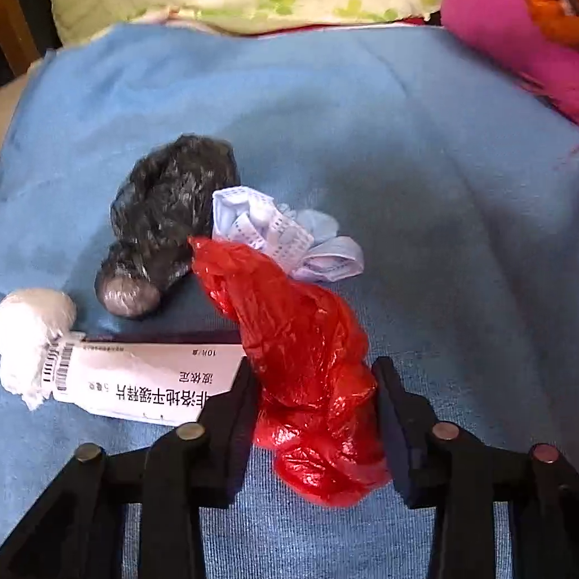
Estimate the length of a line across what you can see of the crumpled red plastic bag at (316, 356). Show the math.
Actual size ≈ 3.9 cm
Endpoints: (257, 377), (367, 339)
Apparent size = √((367 - 257)² + (377 - 339)²) = 116 px
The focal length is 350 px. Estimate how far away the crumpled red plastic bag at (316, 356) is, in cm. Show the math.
Depth = focal length × actual size / apparent size = 350 × 3.9 / 116 = 11.8 cm
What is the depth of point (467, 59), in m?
0.352
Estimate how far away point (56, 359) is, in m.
0.149
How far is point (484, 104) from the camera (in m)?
0.273
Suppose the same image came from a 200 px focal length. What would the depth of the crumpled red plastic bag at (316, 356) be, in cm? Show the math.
Depth = focal length × actual size / apparent size = 200 × 3.9 / 116 = 6.7 cm
